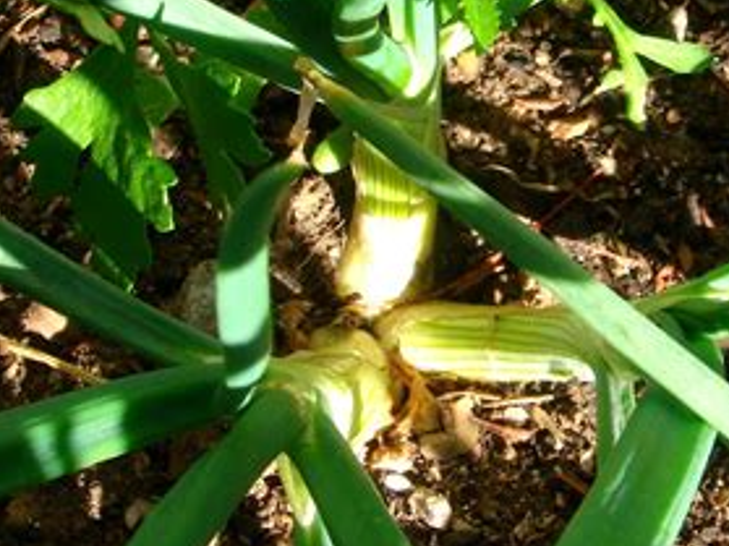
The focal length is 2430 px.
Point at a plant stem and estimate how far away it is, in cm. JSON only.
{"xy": [390, 215], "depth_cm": 61.2}
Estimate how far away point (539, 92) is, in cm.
67.8
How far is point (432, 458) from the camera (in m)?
0.648
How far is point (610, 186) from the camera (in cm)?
67.0
